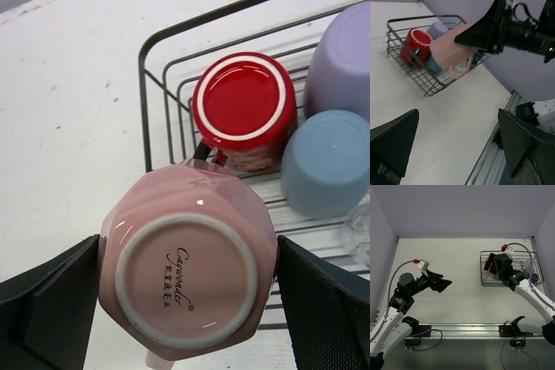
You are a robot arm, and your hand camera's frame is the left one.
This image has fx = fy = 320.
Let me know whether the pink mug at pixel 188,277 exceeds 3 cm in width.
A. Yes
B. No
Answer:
A
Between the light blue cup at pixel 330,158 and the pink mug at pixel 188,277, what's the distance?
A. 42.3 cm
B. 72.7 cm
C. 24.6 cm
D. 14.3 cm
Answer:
D
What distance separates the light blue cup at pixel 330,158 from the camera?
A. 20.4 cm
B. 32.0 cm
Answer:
A
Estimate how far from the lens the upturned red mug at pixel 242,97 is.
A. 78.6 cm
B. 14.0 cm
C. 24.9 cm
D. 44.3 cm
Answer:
C
